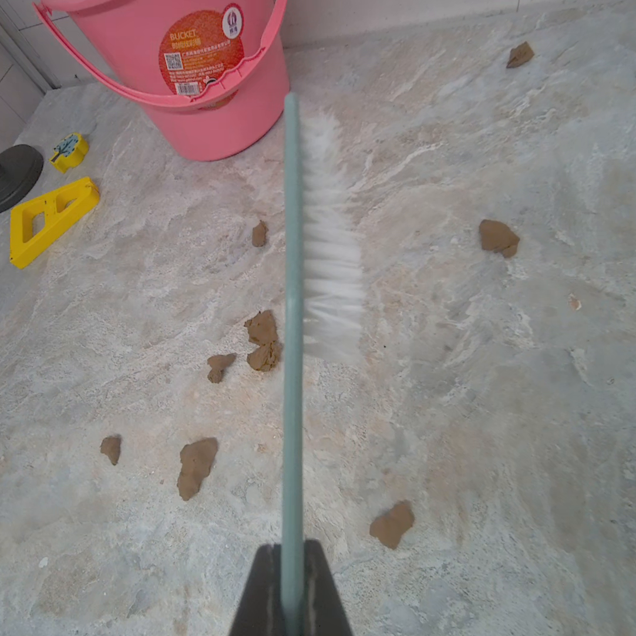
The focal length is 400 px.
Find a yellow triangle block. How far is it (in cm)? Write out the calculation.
Position in the image: (19, 246)
Endpoints: (10, 246), (87, 178)
Size in pixels = √((87 − 10)² + (246 − 178)²) = 103 px
Actual size ≈ 12.8 cm
Distance = focal length × actual size / size in pixels = 400 × 12.8 / 103 = 49.7 cm
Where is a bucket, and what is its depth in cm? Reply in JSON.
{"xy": [228, 124], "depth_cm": 41.0}
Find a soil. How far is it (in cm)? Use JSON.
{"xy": [196, 466], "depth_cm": 30.4}
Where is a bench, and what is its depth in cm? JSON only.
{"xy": [593, 388], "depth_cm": 25.0}
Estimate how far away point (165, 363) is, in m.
0.368
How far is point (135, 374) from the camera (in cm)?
37.5
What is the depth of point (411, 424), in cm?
27.6
